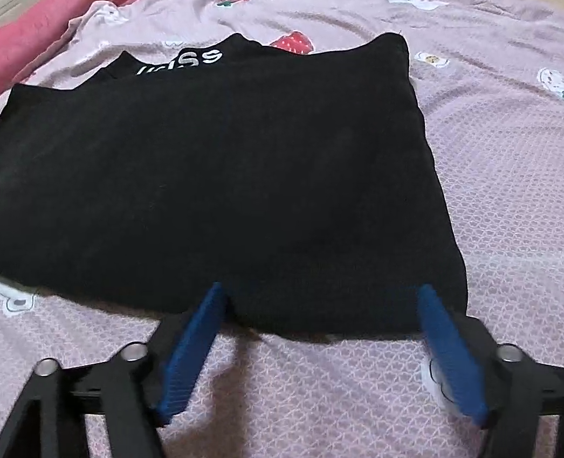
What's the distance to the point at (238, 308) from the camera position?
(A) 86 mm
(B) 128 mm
B
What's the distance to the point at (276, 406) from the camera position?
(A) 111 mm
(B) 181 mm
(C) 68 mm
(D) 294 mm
A
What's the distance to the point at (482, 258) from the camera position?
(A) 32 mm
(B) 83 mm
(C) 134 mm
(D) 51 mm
C
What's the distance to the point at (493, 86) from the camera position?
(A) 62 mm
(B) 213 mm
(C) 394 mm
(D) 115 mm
B
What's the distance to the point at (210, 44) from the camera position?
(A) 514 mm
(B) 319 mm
B
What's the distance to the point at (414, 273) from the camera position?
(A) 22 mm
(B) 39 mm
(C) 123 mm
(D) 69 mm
C
